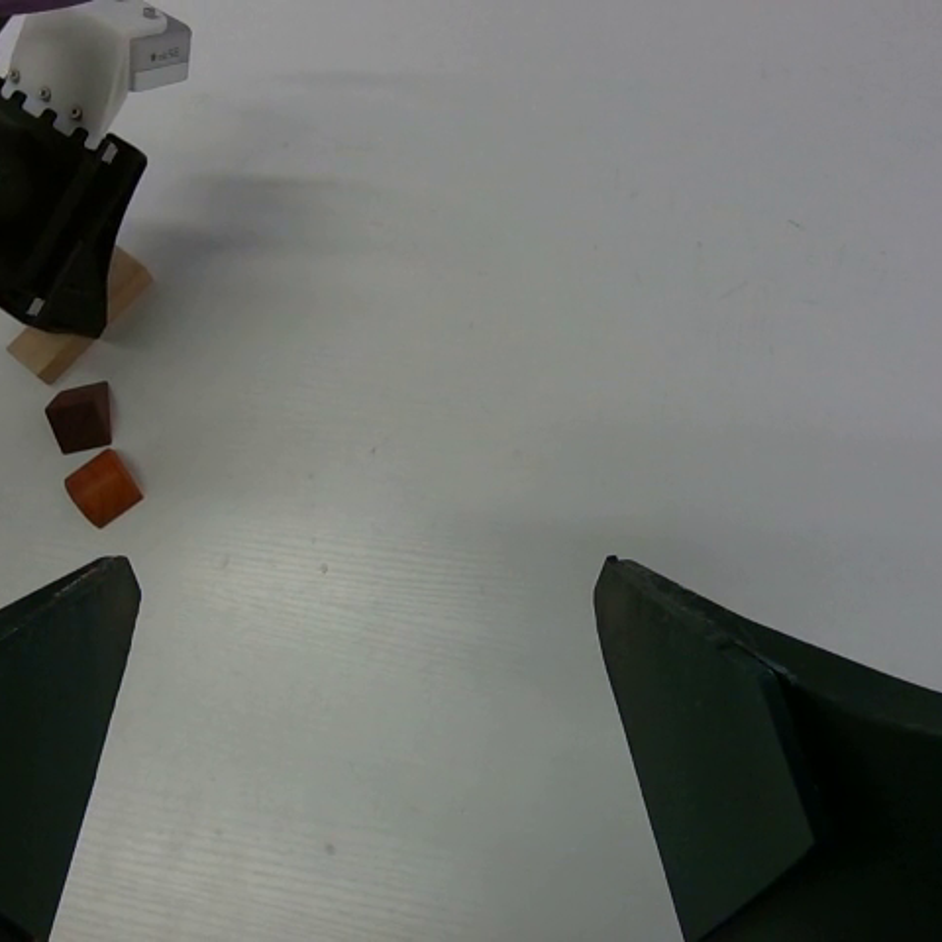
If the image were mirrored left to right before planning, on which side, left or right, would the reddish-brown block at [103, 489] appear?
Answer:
Right.
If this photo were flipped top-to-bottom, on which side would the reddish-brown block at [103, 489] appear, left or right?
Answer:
Left.
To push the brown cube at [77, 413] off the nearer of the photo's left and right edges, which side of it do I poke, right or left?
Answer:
Right.
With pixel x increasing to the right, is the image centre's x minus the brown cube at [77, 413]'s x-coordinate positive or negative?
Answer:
Positive.
